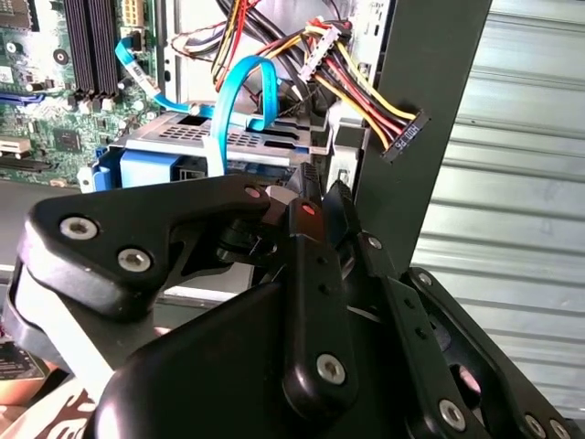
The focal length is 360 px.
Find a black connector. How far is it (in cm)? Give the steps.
Pixel: (415, 127)
Opposite edges: (386, 160), (425, 114)
Span in pixels = √((425 − 386)² + (160 − 114)²) = 60 px
Physical span ≈ 2.2 cm
Distance from the camera = focal length × physical span ÷ span in pixels = 360 × 2.2 ÷ 60 = 13.2 cm
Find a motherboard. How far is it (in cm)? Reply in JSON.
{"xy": [68, 98], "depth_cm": 29.1}
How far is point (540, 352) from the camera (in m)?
0.444
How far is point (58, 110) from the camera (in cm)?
31.5
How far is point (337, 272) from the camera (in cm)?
9.3
